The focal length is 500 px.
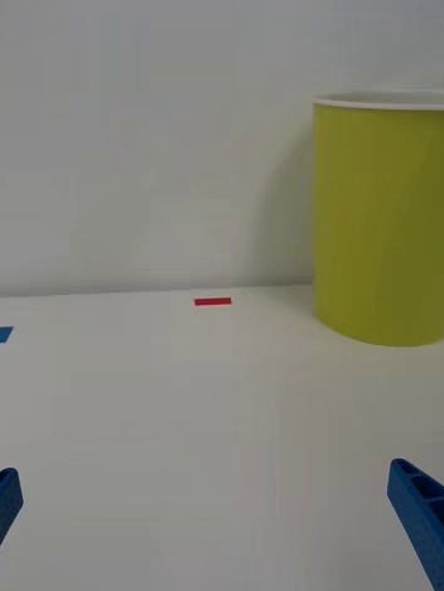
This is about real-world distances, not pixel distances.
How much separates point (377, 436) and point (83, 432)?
0.755 feet

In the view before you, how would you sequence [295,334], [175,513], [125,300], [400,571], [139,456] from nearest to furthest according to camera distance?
1. [400,571]
2. [175,513]
3. [139,456]
4. [295,334]
5. [125,300]

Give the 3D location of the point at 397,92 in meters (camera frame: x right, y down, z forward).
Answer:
(0.198, -0.228, 0.582)

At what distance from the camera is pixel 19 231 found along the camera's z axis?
0.611 meters

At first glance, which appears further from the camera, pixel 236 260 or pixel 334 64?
pixel 236 260

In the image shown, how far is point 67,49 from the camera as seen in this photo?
53.9 centimetres

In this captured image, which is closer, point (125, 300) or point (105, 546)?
point (105, 546)

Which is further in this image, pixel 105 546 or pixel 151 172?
pixel 151 172

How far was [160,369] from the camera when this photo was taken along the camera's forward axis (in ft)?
1.541

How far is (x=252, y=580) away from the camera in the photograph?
265 millimetres

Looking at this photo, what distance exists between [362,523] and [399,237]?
0.255 meters

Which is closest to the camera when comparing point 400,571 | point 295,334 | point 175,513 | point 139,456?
point 400,571

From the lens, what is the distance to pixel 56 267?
634 mm

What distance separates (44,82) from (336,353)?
1.390 feet

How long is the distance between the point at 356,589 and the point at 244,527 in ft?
0.242

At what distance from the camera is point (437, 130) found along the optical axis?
40.4 centimetres

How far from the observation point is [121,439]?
0.374 m

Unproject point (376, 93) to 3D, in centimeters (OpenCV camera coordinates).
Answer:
(17.4, -22.6, 58.2)

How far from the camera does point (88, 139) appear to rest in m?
0.574

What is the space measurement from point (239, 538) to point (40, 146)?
0.476m

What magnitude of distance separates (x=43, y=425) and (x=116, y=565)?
154mm

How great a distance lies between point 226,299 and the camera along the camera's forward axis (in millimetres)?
627

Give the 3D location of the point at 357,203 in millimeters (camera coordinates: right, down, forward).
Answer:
(122, -82, 457)
